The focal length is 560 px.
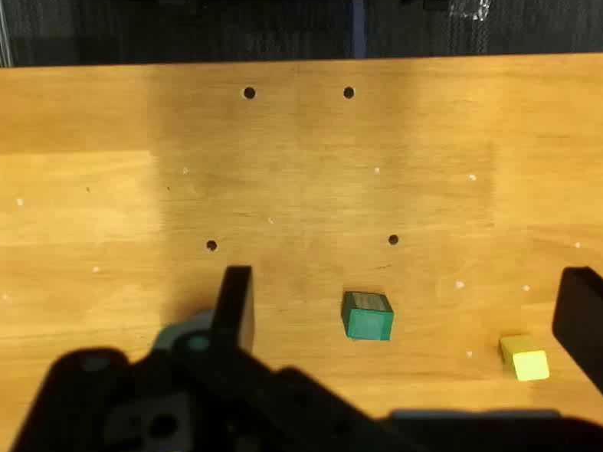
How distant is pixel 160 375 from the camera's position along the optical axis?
11.1 centimetres

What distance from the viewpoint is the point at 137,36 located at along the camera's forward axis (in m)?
1.324

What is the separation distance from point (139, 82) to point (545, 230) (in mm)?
374

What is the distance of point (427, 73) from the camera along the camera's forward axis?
0.470m

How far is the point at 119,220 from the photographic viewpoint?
487 millimetres

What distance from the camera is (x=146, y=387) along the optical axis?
10.9 cm

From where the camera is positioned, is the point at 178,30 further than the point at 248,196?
Yes

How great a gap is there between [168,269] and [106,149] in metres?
0.115

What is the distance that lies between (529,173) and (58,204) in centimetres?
40.7

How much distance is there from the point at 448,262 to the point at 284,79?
0.216 m

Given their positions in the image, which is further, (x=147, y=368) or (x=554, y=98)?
(x=554, y=98)

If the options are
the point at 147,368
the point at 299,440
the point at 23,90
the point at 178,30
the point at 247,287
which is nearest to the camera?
the point at 299,440

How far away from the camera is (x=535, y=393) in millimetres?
535

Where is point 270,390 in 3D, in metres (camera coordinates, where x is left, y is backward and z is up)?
(0.005, -0.092, -0.027)

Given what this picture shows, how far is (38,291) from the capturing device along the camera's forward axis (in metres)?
0.505

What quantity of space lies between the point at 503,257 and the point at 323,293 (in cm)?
16.7

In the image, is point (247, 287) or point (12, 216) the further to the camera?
point (12, 216)

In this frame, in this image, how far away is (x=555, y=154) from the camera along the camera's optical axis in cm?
48.8

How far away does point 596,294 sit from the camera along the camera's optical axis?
0.140 metres

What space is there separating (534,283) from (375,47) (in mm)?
949

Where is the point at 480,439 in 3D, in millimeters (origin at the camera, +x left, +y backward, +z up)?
(-29, -90, -35)

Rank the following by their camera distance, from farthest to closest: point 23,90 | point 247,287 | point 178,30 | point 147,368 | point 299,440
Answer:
point 178,30 > point 23,90 > point 247,287 > point 147,368 > point 299,440

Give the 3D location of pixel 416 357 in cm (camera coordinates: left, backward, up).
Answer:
(-10.8, -52.1, -12.3)
